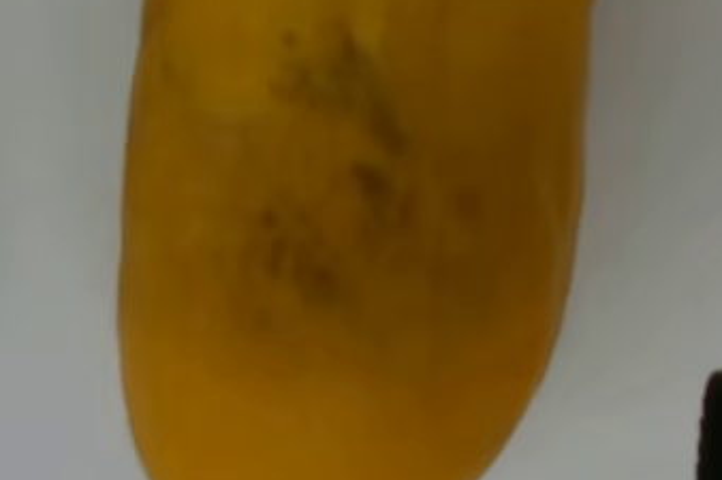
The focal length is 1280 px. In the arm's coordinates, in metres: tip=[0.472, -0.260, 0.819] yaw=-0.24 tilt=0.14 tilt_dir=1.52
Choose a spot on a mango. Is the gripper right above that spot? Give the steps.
Mango: pixel (353, 171)
Where the gripper would land: (316, 303)
Error right in the picture ≈ 0.004 m
Error up in the picture ≈ 0.016 m
Picture right, in the arm's axes = (cos(yaw), sin(yaw)) = (cos(-0.24), sin(-0.24)) = (0.971, -0.238)
Picture up, in the arm's axes = (-sin(yaw), cos(yaw)) = (0.238, 0.971)
Move = error right × picture right + error up × picture up = 0.004 × (0.971, -0.238) + 0.016 × (0.238, 0.971) = (0.008, 0.015) m
Goal = tip + move = (0.472, -0.260) + (0.008, 0.015) = (0.480, -0.245) m
Distance to move = √(0.008² + 0.015²) = 0.017 m
Lined up (within 0.02 m)? 0.017 < 0.02, so yes
